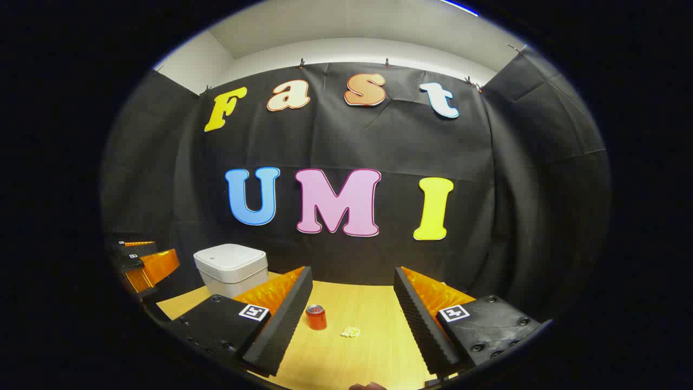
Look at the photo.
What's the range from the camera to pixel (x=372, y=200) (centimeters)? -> 70
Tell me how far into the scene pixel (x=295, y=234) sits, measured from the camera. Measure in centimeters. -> 75
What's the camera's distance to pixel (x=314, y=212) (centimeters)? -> 73
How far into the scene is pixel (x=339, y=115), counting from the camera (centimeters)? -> 71
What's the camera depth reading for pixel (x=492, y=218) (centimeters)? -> 67
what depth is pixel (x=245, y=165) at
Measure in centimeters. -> 73
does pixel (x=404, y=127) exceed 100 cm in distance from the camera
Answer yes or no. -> no
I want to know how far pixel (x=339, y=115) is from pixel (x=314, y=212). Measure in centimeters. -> 52
